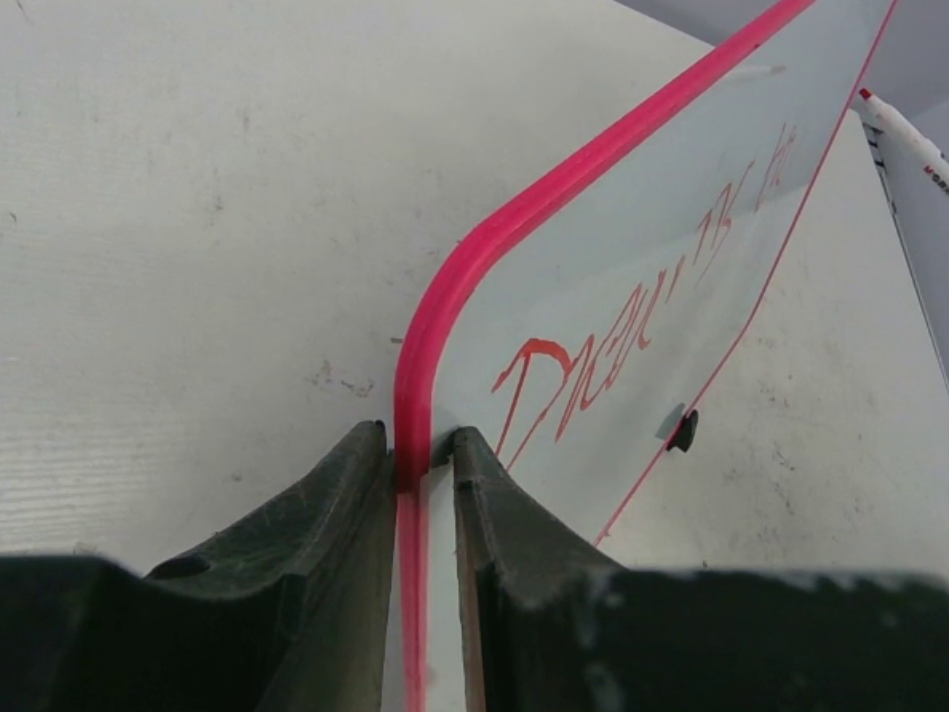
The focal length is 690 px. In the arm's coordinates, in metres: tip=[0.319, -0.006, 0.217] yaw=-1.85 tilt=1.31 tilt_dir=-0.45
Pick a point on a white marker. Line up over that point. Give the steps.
White marker: pixel (943, 174)
Spot straight below the gripper: (419, 438)
Error right in the picture ≈ 0.229 m
Error up in the picture ≈ 0.141 m
Picture right, in the arm's axes = (cos(yaw), sin(yaw)) = (cos(-1.85), sin(-1.85)) = (-0.276, -0.961)
Picture up, in the arm's axes = (-sin(yaw), cos(yaw)) = (0.961, -0.276)
Move = error right · picture right + error up · picture up = 0.229 · (-0.276, -0.961) + 0.141 · (0.961, -0.276) = (0.072, -0.259) m
New position = tip + move = (0.319, -0.006) + (0.072, -0.259) = (0.391, -0.265) m
Distance to move = √(0.072² + (-0.259)²) = 0.269 m
Lined up before the move (within 0.02 m)? 0.269 ≥ 0.02, so no
